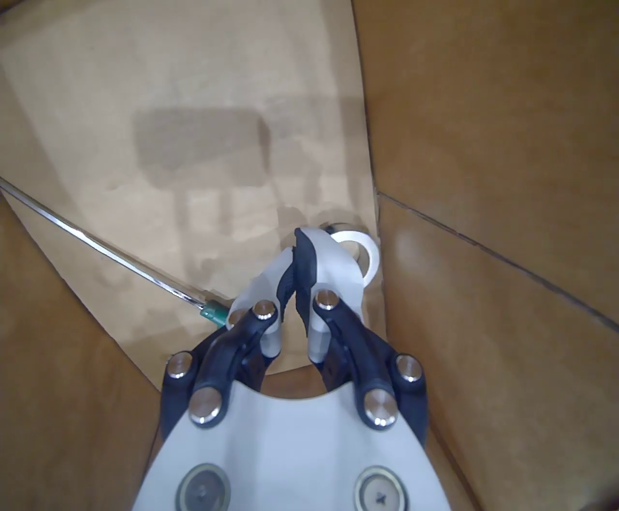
Question: distance the tape roll at <370, 252> and the spot at <264, 140>
No need to be exact.
Answer: 10 centimetres.

Question: Which is the far one, the spot at <358, 164> or the spot at <151, 75>?
Answer: The spot at <358, 164>.

Question: Compare the depth of the tape roll at <370, 252> and the spot at <148, 85>; which is closer to the camera?
Answer: The spot at <148, 85>.

Question: I'm trying to figure out if the spot at <86, 171> or the spot at <347, 361> is closer to the camera. Which?
Answer: The spot at <347, 361>.

